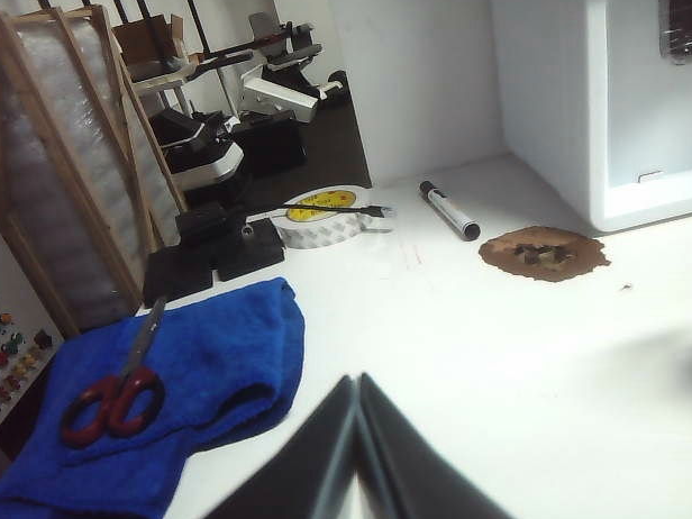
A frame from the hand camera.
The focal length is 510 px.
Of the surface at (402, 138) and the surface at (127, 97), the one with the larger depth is the surface at (127, 97).
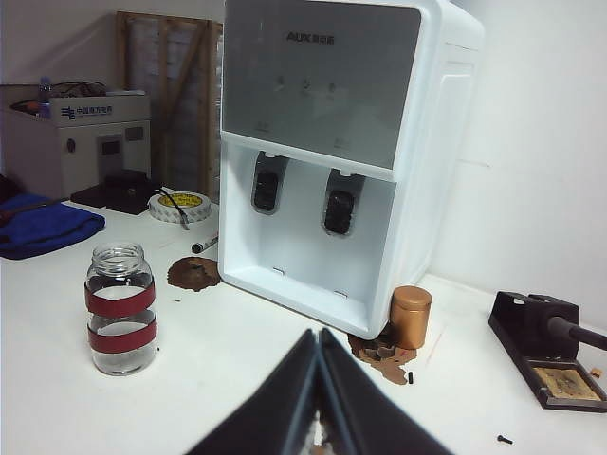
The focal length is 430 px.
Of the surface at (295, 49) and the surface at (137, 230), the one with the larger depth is the surface at (137, 230).
